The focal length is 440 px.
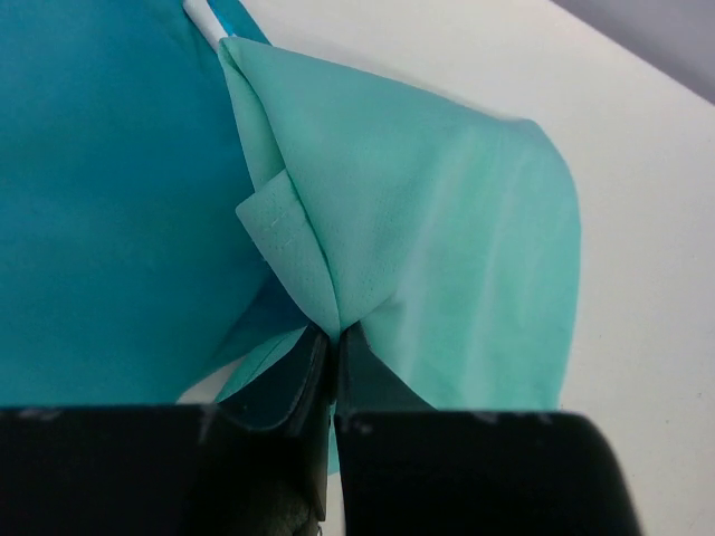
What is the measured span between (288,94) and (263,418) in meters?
0.118

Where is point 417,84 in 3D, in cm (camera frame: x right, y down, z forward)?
(3.6, -10.9, 25.3)

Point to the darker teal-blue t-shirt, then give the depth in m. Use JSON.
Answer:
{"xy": [101, 201], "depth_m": 0.169}

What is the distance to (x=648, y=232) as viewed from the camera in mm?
322

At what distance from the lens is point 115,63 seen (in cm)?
17.4

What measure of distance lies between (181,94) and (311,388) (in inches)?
6.18

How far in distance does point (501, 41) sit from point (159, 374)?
0.873ft

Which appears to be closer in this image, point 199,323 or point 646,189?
point 199,323

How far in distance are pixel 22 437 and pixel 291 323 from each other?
17.3 cm

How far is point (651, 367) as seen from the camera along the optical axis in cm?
33.7

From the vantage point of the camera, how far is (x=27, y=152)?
0.156 metres

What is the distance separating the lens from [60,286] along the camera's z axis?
0.162 metres

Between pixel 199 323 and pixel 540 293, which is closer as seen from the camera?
pixel 199 323

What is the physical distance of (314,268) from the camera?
0.424ft

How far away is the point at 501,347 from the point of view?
0.261 metres

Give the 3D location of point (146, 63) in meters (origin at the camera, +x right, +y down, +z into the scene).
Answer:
(-0.087, -0.087, 0.181)

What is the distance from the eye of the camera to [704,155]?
1.090 feet

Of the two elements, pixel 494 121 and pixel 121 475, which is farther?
pixel 494 121
